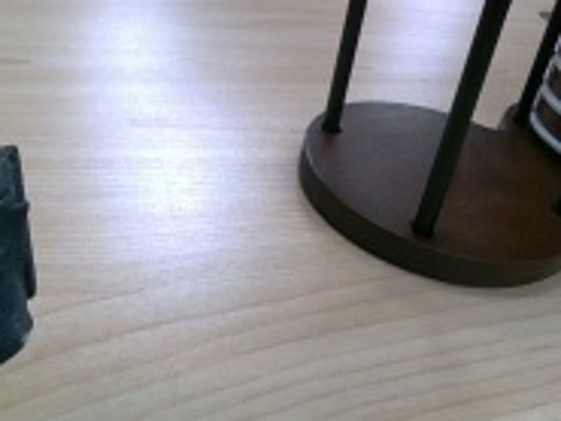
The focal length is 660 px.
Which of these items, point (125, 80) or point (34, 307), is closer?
point (34, 307)

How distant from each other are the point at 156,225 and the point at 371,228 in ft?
0.223

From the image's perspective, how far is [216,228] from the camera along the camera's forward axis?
210mm

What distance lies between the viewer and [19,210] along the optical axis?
0.086 m

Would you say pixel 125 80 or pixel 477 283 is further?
pixel 125 80

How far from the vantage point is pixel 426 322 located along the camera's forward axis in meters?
0.194

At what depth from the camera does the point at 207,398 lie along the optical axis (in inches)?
6.18

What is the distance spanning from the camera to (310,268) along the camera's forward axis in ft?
0.667

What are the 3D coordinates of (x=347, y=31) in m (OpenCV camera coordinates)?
(0.024, -0.064, 0.232)

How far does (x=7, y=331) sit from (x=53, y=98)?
19.1 centimetres

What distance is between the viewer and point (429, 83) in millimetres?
351

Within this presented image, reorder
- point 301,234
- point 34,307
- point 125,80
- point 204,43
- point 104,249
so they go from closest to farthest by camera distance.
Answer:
point 34,307 < point 104,249 < point 301,234 < point 125,80 < point 204,43

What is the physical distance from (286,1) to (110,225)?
10.48 inches

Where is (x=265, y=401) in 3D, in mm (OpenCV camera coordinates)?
(-4, 45, 160)

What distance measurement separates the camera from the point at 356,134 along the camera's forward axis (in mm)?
257

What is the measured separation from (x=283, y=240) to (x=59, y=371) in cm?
8.2

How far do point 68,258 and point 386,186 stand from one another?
4.28 inches

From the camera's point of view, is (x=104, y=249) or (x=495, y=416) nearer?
(x=495, y=416)

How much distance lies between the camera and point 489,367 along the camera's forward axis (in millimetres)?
184

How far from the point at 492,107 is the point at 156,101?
177 mm

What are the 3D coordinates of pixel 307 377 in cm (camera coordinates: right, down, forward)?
(0.7, 4.1, 16.8)

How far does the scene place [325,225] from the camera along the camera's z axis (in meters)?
0.224

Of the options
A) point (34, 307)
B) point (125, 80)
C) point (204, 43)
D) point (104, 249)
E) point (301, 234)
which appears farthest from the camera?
point (204, 43)
